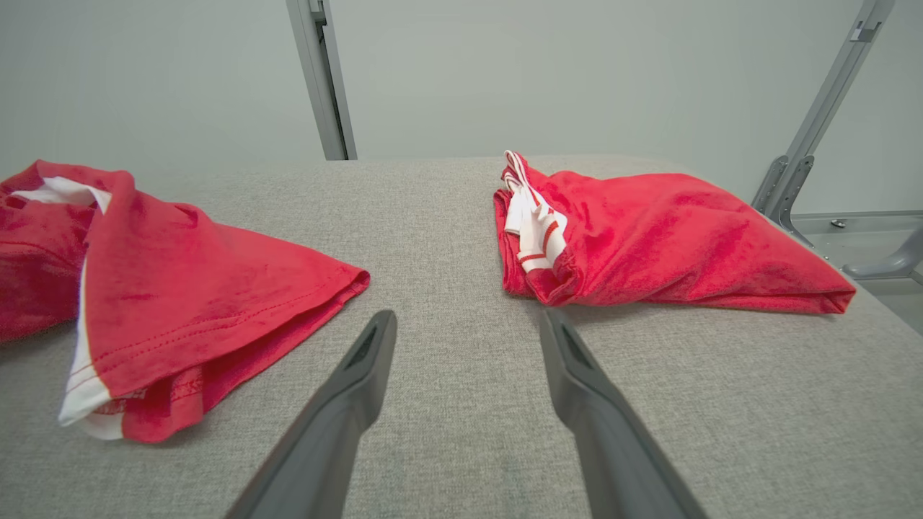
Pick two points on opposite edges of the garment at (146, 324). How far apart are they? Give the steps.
Physical size ~ 12.4 cm
Edges: (100, 438), (195, 207)
Size in the image = sqrt((195 - 100)**2 + (438 - 207)**2) = 250 px
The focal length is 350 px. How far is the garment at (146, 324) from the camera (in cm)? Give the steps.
Depth = focal length * physical size / size in the image = 350 * 12.4 / 250 = 17.4 cm
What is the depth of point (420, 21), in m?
0.601
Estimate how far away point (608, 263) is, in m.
0.186
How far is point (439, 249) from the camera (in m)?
0.248
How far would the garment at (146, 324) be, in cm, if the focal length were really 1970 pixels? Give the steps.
Depth = focal length * physical size / size in the image = 1970 * 12.4 / 250 = 97.7 cm
